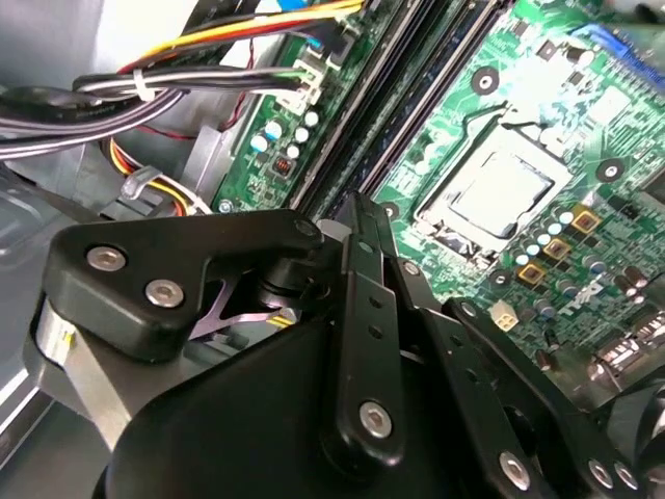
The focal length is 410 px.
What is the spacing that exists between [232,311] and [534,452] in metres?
0.08

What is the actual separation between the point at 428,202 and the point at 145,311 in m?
0.16

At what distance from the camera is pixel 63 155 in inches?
6.47

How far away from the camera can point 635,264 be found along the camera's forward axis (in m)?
0.22

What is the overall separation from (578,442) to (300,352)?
6.0 cm

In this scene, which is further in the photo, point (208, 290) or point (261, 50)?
point (261, 50)

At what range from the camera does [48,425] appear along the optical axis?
0.20m

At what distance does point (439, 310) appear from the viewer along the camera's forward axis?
11.5cm

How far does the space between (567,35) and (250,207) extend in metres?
0.16

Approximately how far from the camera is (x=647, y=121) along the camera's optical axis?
0.18 m

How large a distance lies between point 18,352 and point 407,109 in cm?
16.5

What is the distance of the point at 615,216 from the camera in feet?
0.67

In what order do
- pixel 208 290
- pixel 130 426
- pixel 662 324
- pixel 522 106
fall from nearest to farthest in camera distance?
pixel 130 426, pixel 208 290, pixel 522 106, pixel 662 324

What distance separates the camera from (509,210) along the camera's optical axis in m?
0.20

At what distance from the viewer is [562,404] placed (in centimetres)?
9.4

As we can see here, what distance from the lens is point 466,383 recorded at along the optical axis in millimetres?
81

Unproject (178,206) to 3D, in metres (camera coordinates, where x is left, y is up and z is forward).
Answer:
(0.075, 0.020, 0.200)

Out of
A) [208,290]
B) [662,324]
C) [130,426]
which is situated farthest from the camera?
[662,324]

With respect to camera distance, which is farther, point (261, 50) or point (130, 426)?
point (261, 50)

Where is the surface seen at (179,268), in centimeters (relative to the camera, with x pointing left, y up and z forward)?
(2.9, -0.4, 7.9)

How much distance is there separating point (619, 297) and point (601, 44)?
5.45 inches

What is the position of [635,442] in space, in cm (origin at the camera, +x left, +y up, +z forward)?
(-14.0, -9.0, 18.7)

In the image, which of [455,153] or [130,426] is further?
[455,153]
